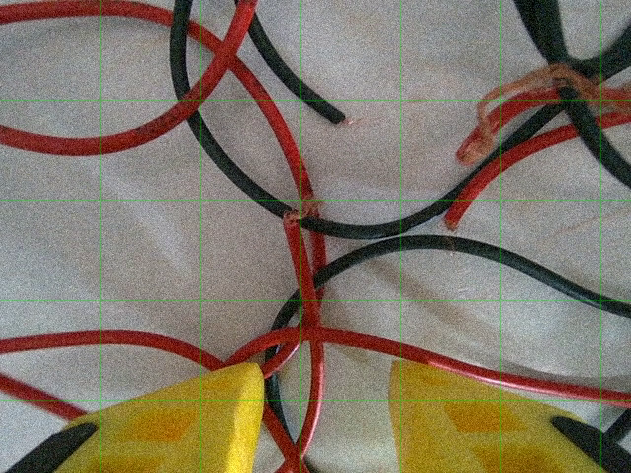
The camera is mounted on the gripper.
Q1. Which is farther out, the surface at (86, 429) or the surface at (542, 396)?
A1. The surface at (542, 396).

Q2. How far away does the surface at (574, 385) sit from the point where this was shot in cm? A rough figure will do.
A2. 9 cm.

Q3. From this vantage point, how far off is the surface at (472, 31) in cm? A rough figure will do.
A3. 8 cm.

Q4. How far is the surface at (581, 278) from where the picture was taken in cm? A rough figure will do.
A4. 9 cm.

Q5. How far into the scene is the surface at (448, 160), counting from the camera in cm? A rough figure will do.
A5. 9 cm.

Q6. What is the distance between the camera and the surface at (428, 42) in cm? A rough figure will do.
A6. 8 cm.

